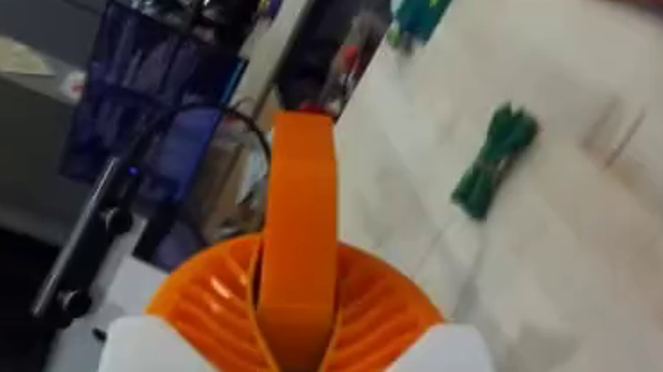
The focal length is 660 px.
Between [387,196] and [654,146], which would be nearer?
[654,146]

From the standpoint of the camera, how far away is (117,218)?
1.444 ft

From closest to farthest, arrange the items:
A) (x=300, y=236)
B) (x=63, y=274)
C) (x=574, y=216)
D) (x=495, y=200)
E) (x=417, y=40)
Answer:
1. (x=300, y=236)
2. (x=63, y=274)
3. (x=574, y=216)
4. (x=495, y=200)
5. (x=417, y=40)

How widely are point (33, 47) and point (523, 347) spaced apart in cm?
343.4

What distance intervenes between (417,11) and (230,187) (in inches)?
38.78

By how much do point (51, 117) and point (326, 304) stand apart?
3543 mm

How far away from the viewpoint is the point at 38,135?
3.359 m

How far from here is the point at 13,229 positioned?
3441 millimetres

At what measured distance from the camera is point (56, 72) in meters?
3.324

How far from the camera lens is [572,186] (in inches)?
19.45

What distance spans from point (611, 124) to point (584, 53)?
90 millimetres

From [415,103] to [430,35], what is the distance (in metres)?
0.107

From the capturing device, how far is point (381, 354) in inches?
4.84

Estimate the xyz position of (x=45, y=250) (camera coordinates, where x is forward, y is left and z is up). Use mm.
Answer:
(3455, 1556, -352)

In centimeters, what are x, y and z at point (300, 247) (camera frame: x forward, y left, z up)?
(13.9, 0.7, -1.3)

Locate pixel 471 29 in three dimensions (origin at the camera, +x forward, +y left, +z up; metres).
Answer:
(0.744, -0.152, 0.171)

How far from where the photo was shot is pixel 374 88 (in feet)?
3.070

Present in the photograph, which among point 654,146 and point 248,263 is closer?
point 248,263

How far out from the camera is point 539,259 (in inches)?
19.08

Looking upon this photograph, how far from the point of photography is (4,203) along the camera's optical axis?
3463mm

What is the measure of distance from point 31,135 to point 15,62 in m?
0.381

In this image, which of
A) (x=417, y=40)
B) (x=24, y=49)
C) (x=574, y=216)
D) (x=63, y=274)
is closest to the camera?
(x=63, y=274)

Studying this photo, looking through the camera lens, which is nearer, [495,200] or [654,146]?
[654,146]
